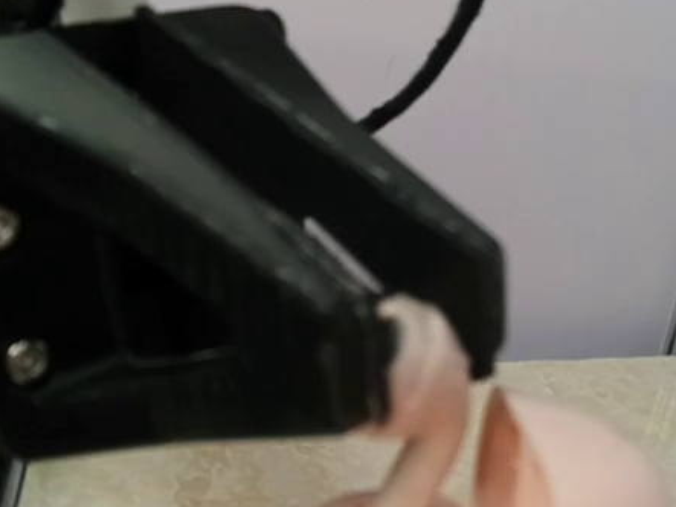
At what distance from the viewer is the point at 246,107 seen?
0.11 meters

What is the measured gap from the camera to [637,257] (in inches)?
34.21

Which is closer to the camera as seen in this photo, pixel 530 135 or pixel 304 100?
pixel 304 100

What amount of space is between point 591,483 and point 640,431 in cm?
70.9

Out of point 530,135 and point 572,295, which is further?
point 572,295

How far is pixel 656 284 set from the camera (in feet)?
2.92

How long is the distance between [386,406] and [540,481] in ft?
0.05

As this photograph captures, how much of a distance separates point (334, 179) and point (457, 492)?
550mm

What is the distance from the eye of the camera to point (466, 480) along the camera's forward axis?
61.5 centimetres

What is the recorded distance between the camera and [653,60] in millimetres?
782

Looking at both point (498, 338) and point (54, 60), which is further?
point (54, 60)

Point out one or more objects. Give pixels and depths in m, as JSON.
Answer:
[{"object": "earbud", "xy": [426, 374], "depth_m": 0.077}]

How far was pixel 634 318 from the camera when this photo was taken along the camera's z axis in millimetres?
901

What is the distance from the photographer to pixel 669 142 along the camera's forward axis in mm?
822

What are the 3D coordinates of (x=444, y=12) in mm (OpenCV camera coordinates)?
(100, -229, 720)

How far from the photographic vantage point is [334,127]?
0.332 ft

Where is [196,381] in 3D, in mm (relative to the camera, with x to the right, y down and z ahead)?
(-16, 15, 88)

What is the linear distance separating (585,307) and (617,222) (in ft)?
0.35
